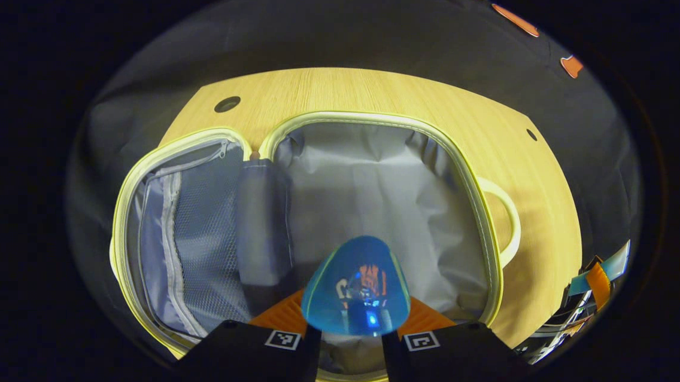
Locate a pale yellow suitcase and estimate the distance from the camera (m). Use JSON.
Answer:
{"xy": [485, 223], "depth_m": 0.158}

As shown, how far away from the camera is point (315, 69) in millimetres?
394

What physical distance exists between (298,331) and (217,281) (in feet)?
0.411

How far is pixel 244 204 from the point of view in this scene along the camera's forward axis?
0.150 m

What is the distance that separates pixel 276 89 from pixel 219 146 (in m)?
0.236

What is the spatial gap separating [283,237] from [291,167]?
9.9 centimetres

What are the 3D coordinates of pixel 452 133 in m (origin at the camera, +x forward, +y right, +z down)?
(0.329, 0.227, -0.140)

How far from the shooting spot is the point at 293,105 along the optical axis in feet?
1.050

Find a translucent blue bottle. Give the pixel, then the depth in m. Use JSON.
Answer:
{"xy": [356, 289], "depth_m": 0.083}

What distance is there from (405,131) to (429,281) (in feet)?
0.695

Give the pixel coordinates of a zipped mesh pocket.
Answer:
[203,235]

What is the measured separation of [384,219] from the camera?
21.5cm

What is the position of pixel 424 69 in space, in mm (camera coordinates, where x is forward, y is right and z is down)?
(367, 208, -365)

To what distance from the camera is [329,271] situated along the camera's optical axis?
0.097 metres

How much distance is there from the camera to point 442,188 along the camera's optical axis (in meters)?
0.226

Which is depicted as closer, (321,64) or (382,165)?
(382,165)

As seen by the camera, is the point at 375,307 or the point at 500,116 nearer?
the point at 375,307

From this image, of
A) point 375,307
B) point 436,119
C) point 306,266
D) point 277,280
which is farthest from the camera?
point 436,119

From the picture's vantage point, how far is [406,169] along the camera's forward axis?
9.77 inches

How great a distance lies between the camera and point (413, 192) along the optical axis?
0.764ft
